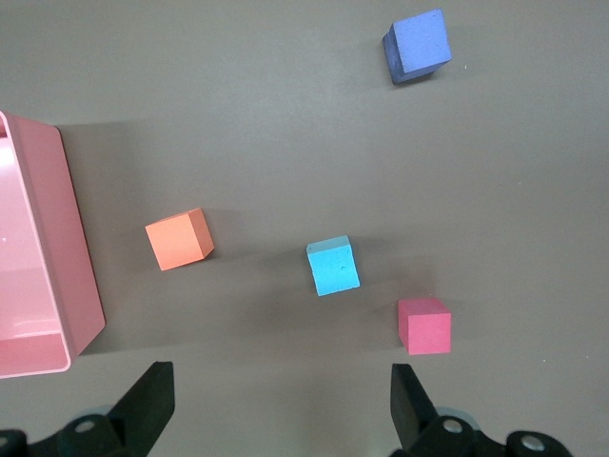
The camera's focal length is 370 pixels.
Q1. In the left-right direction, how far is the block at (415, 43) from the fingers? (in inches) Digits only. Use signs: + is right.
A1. 5.4

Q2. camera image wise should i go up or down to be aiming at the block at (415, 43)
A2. up

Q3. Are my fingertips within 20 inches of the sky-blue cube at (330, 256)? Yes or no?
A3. yes

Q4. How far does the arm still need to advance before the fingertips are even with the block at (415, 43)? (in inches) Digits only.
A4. 11.5

